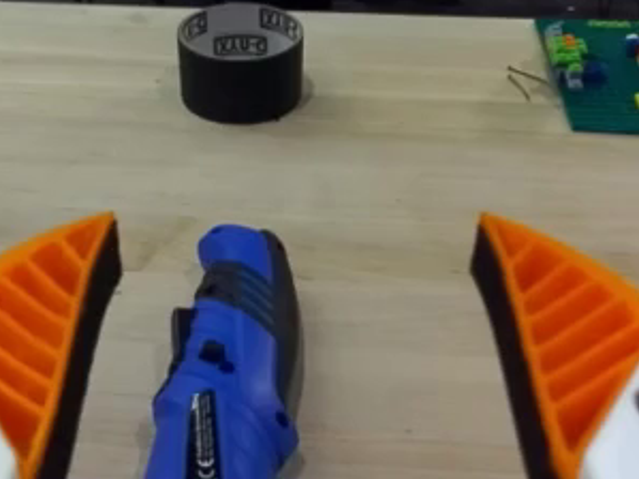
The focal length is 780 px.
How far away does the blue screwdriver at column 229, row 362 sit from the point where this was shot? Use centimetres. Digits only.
31.4
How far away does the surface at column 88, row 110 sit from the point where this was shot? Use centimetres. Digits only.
51.3
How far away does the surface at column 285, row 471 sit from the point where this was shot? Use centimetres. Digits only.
32.4
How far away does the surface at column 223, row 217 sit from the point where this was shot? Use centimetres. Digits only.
44.0
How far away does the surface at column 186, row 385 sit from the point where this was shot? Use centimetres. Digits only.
30.3
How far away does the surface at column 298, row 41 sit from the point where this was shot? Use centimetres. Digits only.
49.3
